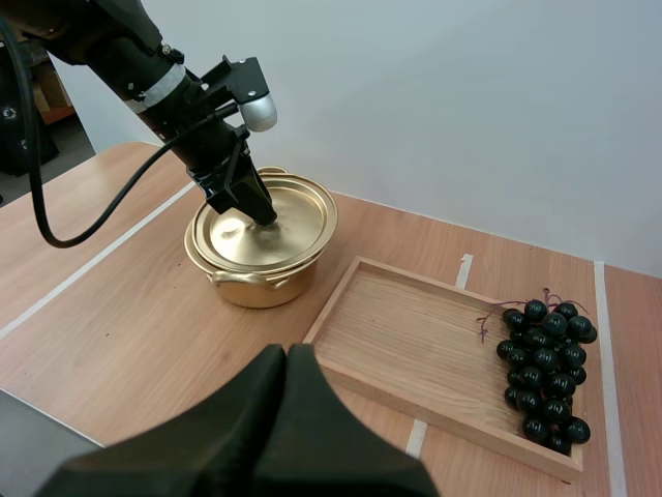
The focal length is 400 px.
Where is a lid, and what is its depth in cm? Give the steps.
Position in the image: (229, 238)
Opposite edges: (205, 259), (328, 193)
Size in the image = sqrt((328 - 205)^2 + (259 - 193)^2) = 140 px
True size: about 16.9 cm
Distance = focal length * true size / size in the image = 400 * 16.9 / 140 = 48.3 cm
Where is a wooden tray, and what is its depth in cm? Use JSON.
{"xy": [394, 335], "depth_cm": 43.1}
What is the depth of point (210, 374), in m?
0.40
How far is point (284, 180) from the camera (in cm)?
51.4
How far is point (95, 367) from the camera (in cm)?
40.6
